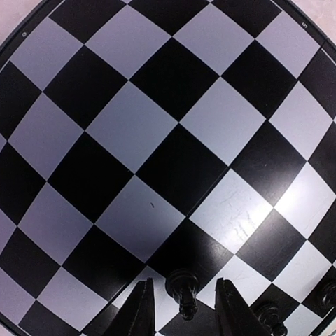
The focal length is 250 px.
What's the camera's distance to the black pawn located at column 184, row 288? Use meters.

Roughly 0.104 meters.

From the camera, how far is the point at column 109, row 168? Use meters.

Roughly 0.113 meters.

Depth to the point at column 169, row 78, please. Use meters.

Roughly 0.113 meters.

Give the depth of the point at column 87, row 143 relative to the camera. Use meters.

Roughly 0.112 meters.

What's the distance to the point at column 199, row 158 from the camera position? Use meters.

Roughly 0.115 meters.

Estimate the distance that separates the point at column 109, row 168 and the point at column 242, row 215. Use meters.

Roughly 0.069 meters.

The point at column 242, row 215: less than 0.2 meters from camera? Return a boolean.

True

